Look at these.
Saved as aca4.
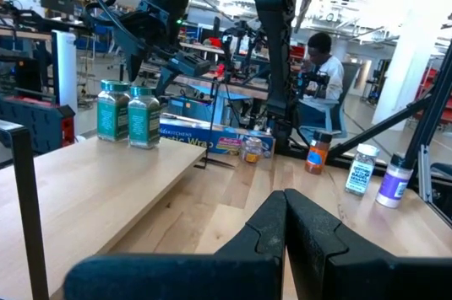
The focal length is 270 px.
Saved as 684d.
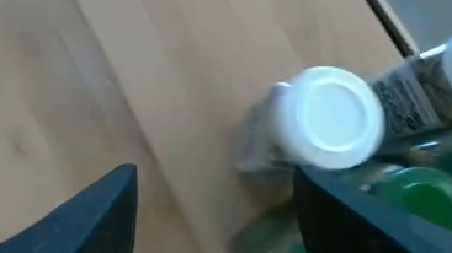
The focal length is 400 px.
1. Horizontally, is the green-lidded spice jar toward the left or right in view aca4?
left
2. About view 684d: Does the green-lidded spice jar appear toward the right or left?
right
